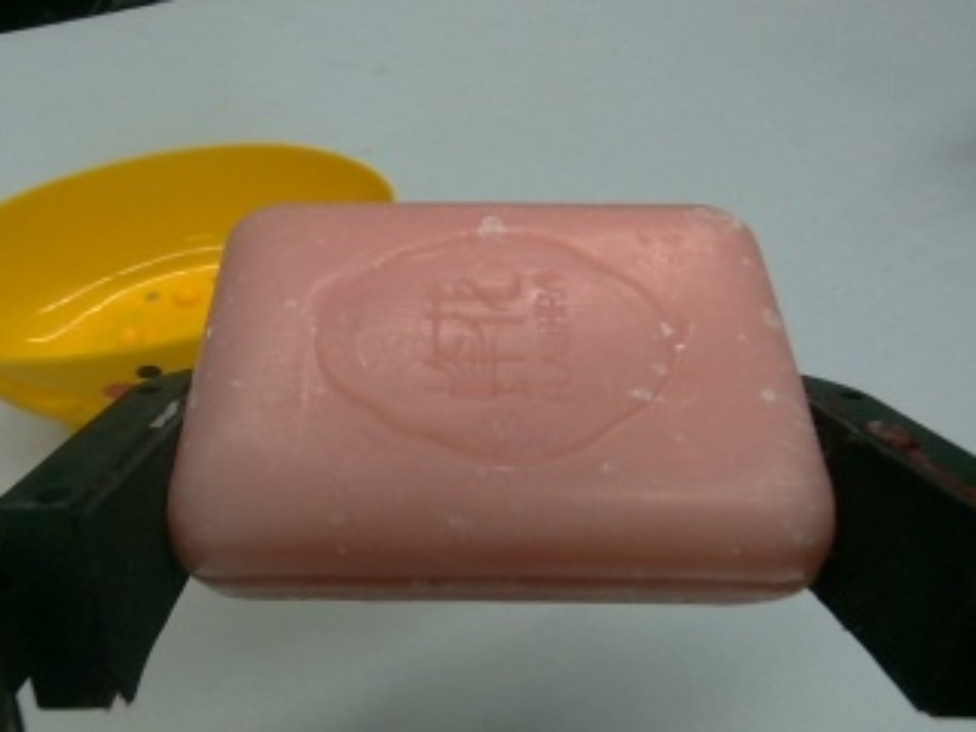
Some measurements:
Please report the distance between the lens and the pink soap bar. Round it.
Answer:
roughly 7 centimeters
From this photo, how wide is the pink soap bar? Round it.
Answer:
roughly 5 centimeters
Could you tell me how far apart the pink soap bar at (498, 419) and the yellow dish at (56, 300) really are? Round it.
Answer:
roughly 17 centimeters
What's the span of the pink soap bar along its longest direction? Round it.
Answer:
roughly 7 centimeters
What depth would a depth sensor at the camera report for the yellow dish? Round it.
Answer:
roughly 19 centimeters
